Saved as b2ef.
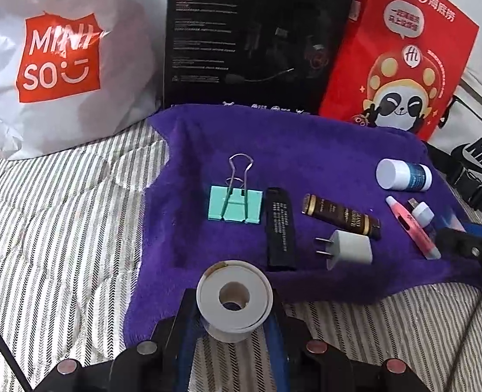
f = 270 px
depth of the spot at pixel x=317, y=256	20.1 centimeters
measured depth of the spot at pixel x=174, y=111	26.1 centimeters
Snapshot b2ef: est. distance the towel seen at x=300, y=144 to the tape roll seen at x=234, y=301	23.6 centimeters
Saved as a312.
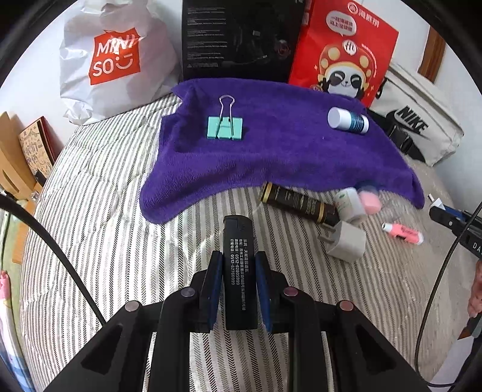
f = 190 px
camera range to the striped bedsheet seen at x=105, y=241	13.8 centimeters
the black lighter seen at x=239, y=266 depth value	11.2 centimeters
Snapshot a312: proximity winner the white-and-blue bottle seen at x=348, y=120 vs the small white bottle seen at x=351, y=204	The small white bottle
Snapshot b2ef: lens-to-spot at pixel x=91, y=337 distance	13.5 centimeters
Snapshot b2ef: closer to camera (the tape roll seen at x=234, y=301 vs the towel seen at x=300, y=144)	The tape roll
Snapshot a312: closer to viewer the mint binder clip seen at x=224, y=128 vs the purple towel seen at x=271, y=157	The purple towel
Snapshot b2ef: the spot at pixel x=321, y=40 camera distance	27.5 centimeters
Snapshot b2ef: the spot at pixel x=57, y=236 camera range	18.2 centimeters
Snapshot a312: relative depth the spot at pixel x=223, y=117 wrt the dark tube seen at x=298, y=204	3.8 centimeters
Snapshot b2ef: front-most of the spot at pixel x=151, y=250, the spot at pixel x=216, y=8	The spot at pixel x=151, y=250
